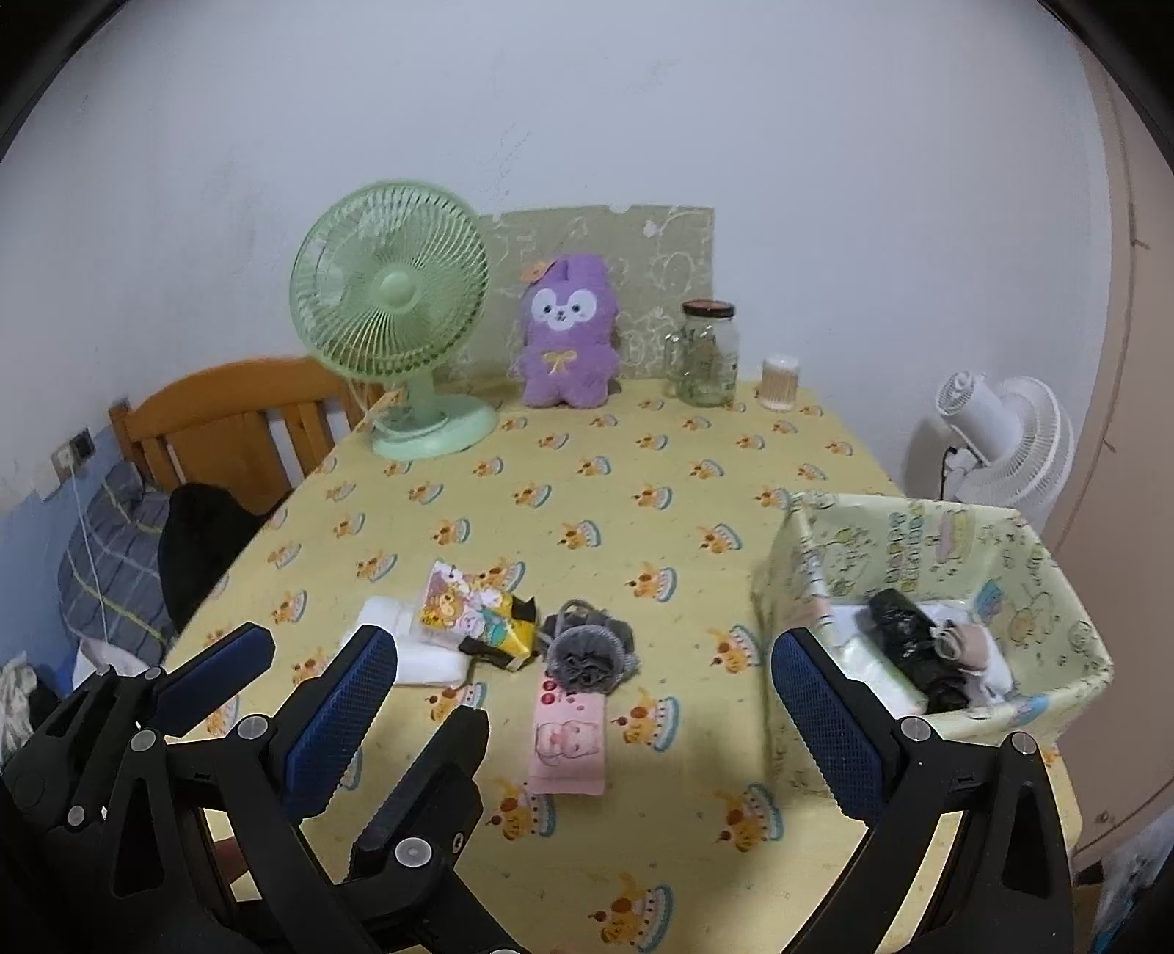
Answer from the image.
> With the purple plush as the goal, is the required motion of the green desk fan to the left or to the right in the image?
right
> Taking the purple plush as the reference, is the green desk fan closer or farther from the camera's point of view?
closer
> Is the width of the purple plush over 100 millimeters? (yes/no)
yes
